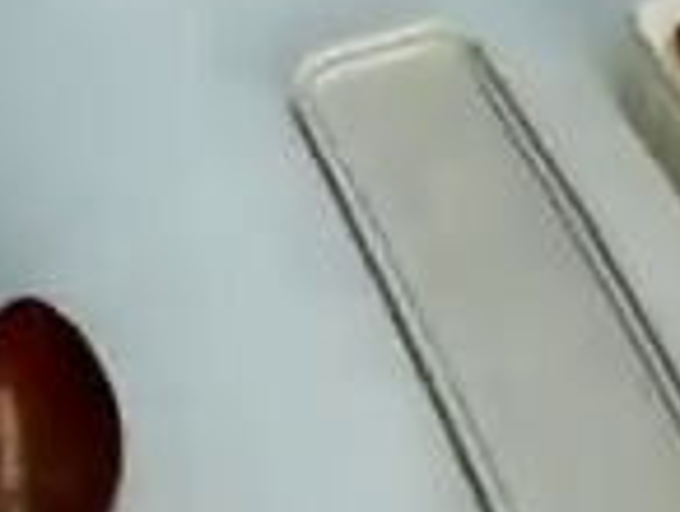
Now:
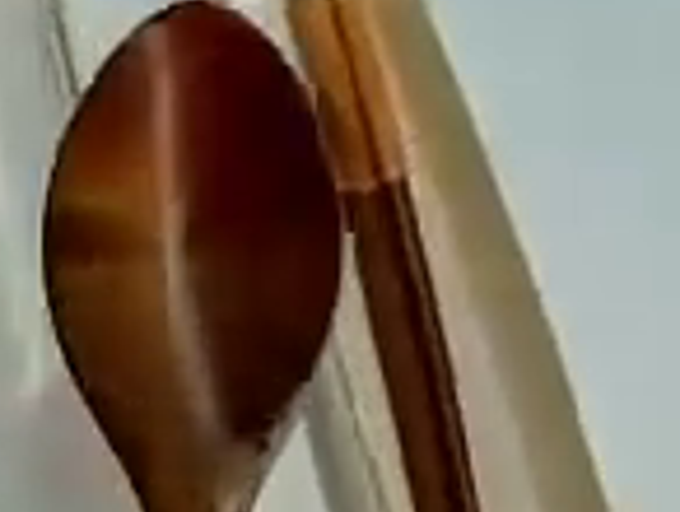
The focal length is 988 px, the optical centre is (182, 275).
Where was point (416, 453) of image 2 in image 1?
out of view
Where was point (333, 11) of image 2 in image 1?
out of view
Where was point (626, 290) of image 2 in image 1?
out of view
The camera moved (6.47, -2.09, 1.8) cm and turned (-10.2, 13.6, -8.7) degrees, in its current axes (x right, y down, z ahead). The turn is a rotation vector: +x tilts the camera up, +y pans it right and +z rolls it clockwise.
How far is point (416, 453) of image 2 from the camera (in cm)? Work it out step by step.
In image 1: out of view, so can't triangulate
Estimated depth ≈ 20.6 cm
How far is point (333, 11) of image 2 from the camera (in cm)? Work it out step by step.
In image 1: out of view, so can't triangulate
Estimated depth ≈ 24.1 cm
